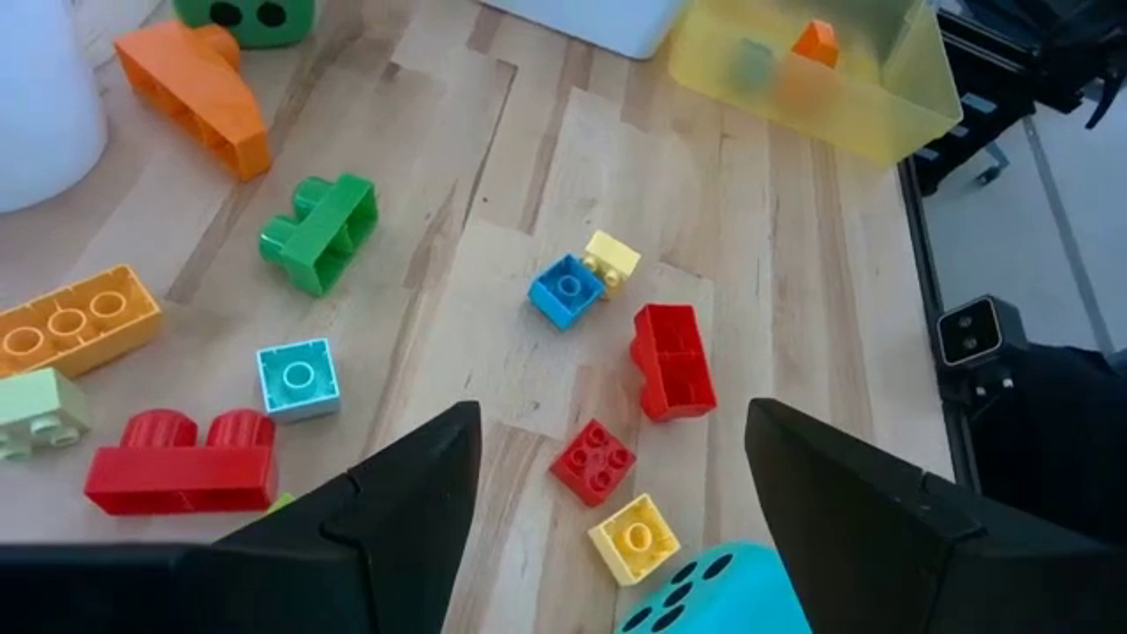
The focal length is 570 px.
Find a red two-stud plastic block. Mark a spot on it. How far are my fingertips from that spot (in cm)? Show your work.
Where the fingertips would meet: pixel (621, 422), depth ~ 11.0 cm
Red two-stud plastic block: pixel (159, 476), depth ~ 22.5 cm
Ahead = object depth - fingertip depth = 22.5 - 11.0 = 11.5 cm
Right of the fingertips ~ -17.3 cm
Down from the fingertips ~ 4.2 cm
Straight-line distance = sqrt(ahead**2 + right**2 + down**2) = sqrt(11.5**2 + (-17.3)**2 + 4.2**2) = 21.2 cm
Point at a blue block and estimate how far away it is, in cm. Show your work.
Pixel: (569, 287)
Edges: (543, 312), (585, 269)
Size in pixels = sqrt((585 - 543)**2 + (312 - 269)**2) = 60 px
True size ~ 3.7 cm
Depth = focal length * true size / size in pixels = 570 * 3.7 / 60 = 35.1 cm
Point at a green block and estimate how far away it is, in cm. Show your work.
Pixel: (310, 240)
Edges: (286, 271), (362, 178)
Size in pixels = sqrt((362 - 286)**2 + (271 - 178)**2) = 120 px
True size ~ 6.6 cm
Depth = focal length * true size / size in pixels = 570 * 6.6 / 120 = 31.4 cm
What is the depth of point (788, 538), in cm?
9.1
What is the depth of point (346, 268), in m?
0.33
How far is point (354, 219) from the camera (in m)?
0.32
